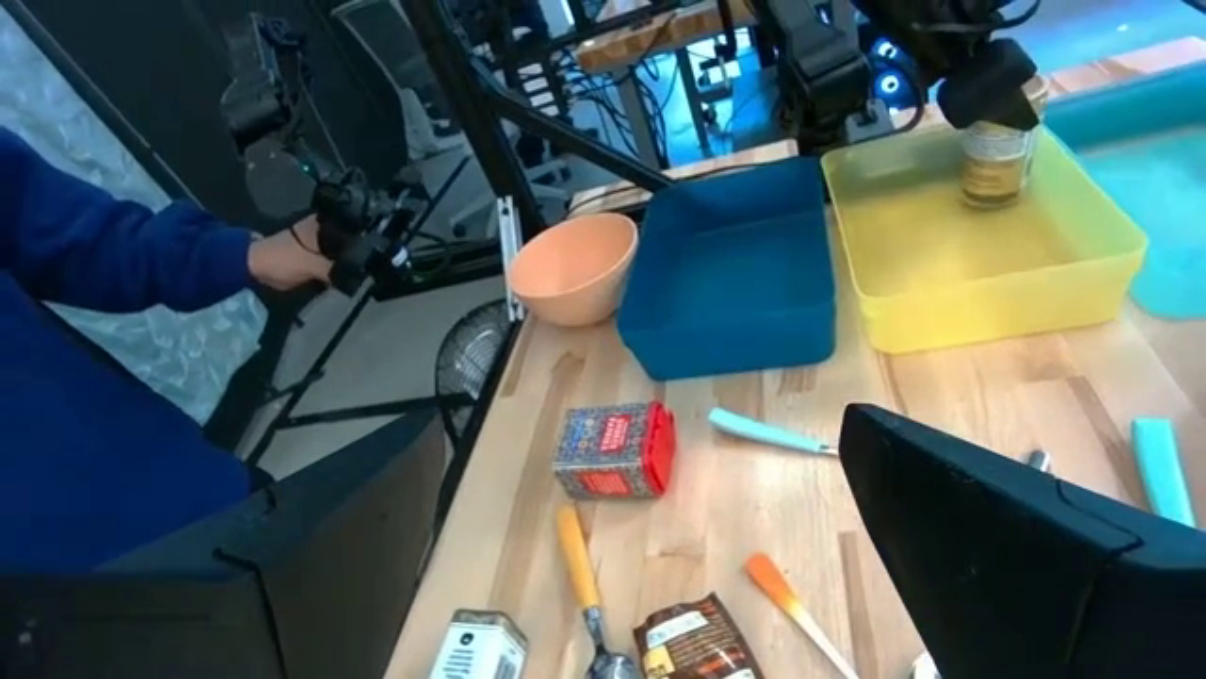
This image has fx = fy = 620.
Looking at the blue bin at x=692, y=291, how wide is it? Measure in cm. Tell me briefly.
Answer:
20.5 cm, roughly.
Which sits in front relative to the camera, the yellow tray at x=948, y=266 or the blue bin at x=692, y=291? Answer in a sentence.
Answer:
It looks like the yellow tray is nearer.
